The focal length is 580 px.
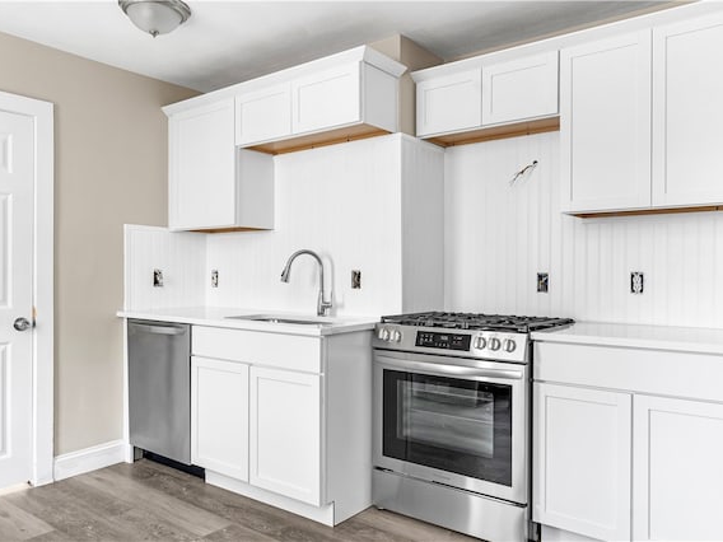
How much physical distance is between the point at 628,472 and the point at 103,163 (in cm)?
332

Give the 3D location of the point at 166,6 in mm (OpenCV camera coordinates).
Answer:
(-925, -1249, 2736)

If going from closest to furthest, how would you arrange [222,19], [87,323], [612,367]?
[612,367] → [222,19] → [87,323]

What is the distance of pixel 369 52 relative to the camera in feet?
9.65

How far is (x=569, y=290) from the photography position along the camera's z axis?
9.90ft

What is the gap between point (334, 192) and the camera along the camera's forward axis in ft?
11.4

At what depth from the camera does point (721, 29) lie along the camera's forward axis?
7.87 ft

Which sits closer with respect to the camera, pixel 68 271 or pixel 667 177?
pixel 667 177

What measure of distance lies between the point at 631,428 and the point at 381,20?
2.26 m

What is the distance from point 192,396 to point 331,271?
1.07 m

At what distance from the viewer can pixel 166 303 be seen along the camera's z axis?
400cm

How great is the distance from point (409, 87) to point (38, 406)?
2.76 m

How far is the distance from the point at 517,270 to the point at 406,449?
3.70ft

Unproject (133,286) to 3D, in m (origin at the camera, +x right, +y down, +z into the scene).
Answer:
(-1.50, 0.10, 3.78)

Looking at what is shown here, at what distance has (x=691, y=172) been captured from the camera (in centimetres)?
246

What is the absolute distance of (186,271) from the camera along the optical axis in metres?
4.13

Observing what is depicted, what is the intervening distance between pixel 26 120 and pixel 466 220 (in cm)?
254

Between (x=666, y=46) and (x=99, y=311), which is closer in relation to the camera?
(x=666, y=46)

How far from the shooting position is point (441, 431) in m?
2.74

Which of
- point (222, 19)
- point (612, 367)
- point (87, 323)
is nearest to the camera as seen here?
point (612, 367)

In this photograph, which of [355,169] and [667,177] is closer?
[667,177]

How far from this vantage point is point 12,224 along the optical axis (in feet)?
10.4

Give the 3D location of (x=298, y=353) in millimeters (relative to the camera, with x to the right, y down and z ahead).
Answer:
(-302, 393, 2779)
